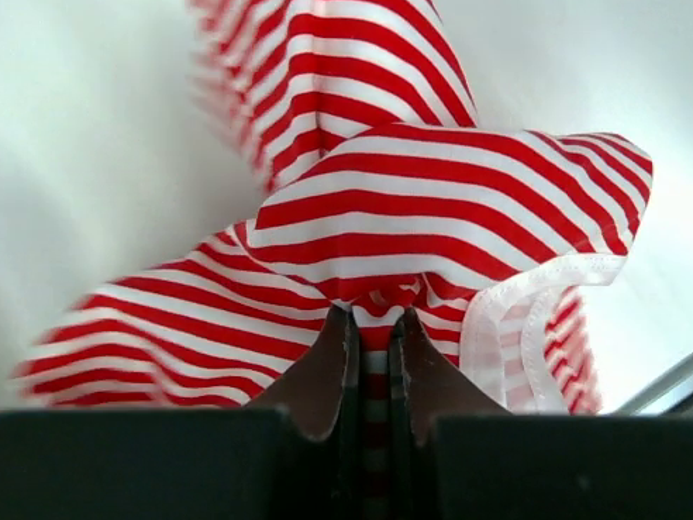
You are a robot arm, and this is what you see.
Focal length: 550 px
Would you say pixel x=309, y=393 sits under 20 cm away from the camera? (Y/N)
Y
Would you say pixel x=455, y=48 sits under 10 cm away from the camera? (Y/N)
N
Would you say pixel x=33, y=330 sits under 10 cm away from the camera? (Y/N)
N
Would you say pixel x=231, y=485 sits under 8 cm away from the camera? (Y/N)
Y
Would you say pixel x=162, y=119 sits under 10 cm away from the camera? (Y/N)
N
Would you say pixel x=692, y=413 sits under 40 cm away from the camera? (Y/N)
Y
